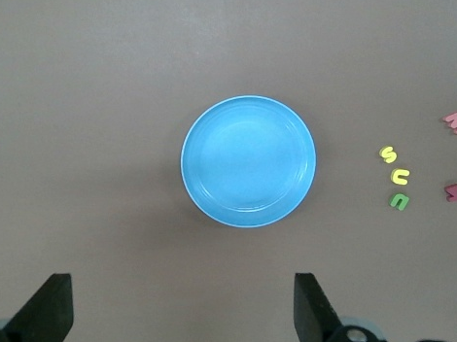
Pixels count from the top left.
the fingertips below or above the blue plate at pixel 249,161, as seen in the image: Below
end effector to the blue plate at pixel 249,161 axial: 0.405 m
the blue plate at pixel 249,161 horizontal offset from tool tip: Right: 0.071 m
